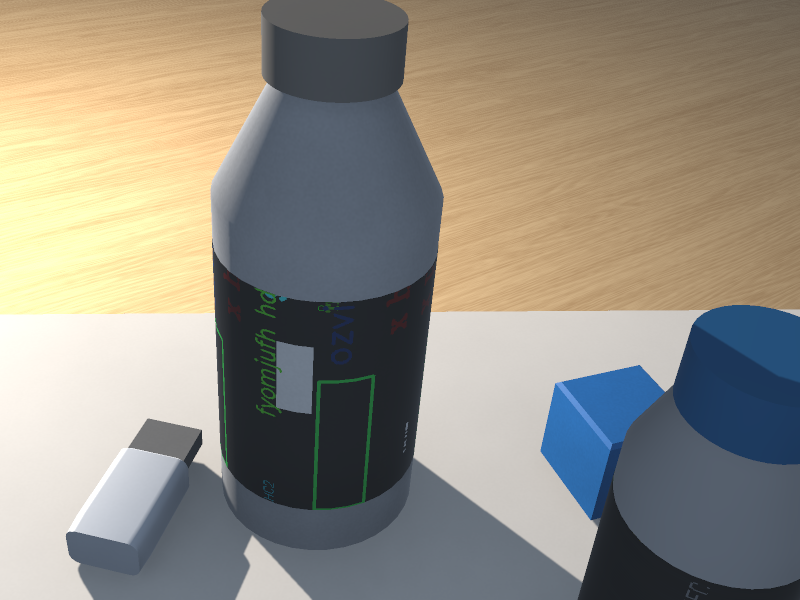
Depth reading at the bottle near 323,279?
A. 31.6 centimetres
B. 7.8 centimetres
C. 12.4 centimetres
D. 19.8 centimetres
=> D
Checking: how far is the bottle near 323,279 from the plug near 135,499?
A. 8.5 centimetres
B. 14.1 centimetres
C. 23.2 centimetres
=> A
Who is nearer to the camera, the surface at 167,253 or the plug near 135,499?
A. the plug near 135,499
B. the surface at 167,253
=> A
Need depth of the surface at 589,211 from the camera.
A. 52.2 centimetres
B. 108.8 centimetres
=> B
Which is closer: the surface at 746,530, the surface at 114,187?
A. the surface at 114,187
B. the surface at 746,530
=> B
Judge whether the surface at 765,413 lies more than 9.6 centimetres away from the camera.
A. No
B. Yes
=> B
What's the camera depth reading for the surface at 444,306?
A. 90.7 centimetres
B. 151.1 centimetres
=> A
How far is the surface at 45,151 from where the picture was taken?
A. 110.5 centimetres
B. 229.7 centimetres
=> A
